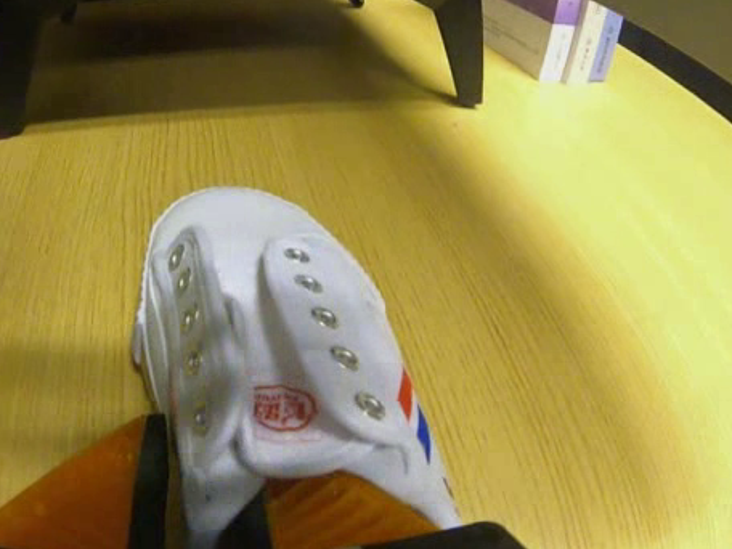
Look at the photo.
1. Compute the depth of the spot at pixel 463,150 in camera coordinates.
342 mm
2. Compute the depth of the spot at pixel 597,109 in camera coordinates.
438 mm
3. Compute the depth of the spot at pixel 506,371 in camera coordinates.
226 mm
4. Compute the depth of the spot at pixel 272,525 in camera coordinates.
96 mm
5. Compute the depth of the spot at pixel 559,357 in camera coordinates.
237 mm
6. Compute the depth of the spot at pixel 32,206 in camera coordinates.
233 mm
